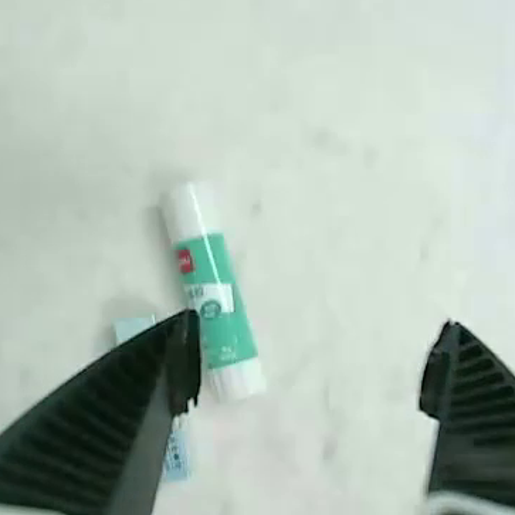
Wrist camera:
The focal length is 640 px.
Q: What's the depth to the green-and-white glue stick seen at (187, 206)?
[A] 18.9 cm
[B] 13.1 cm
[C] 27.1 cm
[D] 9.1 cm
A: C
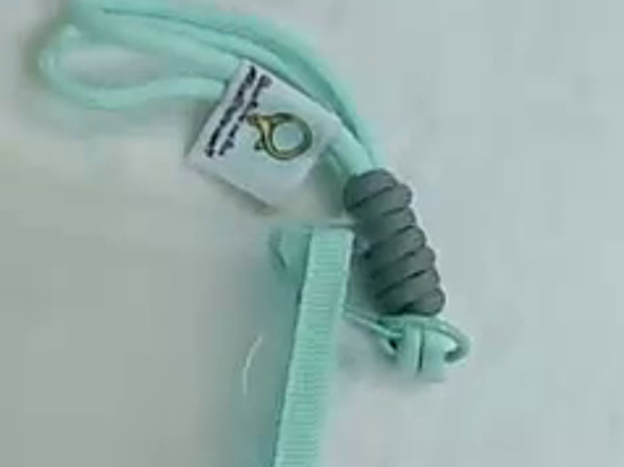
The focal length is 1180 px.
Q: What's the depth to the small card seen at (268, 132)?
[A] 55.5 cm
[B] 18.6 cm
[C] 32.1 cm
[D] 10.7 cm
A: C
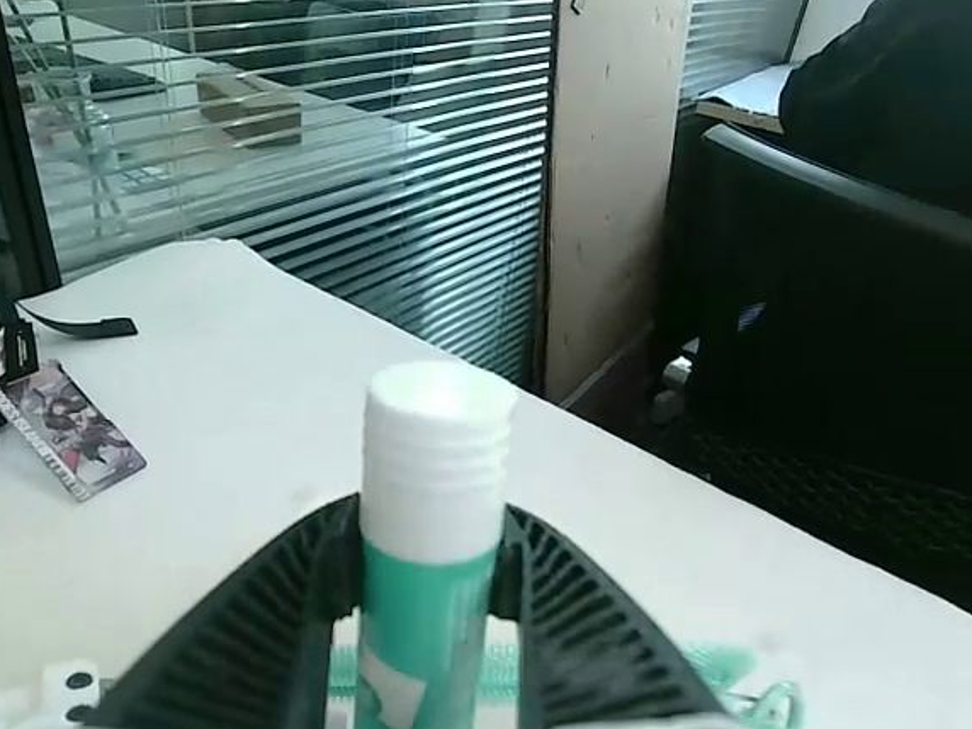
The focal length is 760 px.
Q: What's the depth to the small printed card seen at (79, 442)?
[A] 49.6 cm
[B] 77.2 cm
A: A
